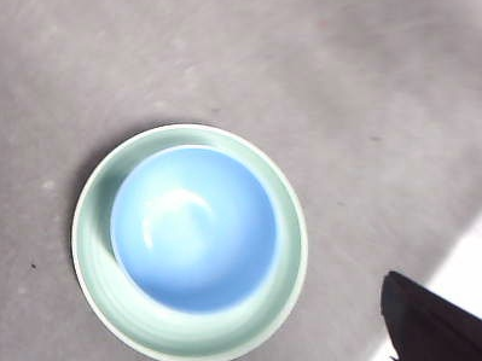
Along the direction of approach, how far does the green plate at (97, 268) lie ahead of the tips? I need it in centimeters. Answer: Looks like 28.4 centimeters.
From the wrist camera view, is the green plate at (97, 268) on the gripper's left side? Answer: Yes
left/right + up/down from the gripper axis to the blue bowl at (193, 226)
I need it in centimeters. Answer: The gripper should go 0.9 centimeters right and 15.0 centimeters down.
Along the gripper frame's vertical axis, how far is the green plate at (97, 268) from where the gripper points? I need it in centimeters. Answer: Move 17.0 centimeters down.
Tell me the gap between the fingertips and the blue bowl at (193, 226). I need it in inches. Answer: 13.9 inches in a straight line.
